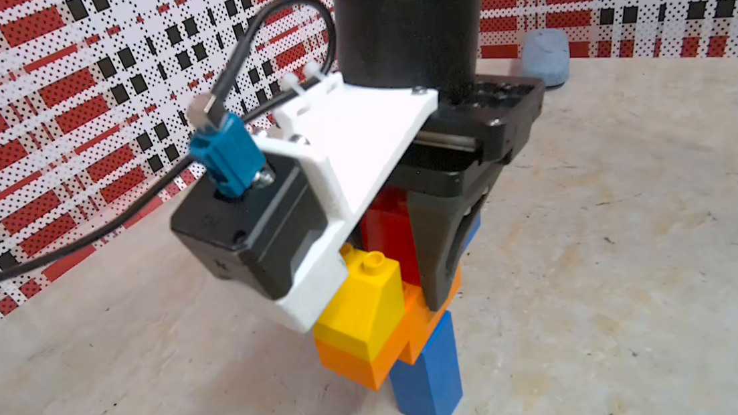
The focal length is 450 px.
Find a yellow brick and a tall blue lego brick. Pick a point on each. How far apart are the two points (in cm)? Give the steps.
Yellow brick: pixel (360, 318), depth ≈ 18.5 cm
Tall blue lego brick: pixel (427, 382), depth ≈ 26.2 cm
Gap in the image plane ≈ 6.1 cm
Depth gap = 26.2 - 18.5 = 7.7 cm
Straight-line distance = √(gap in the image plane² + depth gap²) = √(6.1² + 7.7²) = 9.8 cm
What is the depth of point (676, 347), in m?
0.291
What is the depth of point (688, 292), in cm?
31.9
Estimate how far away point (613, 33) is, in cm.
68.4
